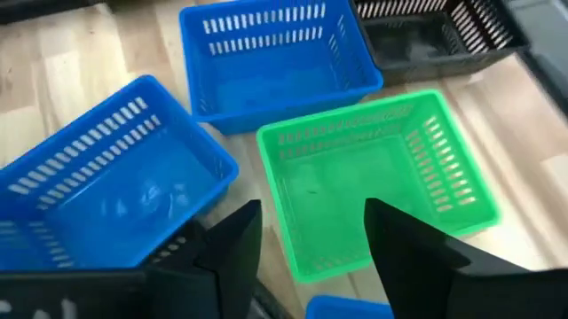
**Question:** Is the green tray at (377, 181) leftwards compared to the claw?
**Answer:** no

**Question:** How far should the end effector advance along its axis to be level with the green tray at (377, 181)? Reply in plain English.
**Answer:** 14.1 cm along the approach axis.

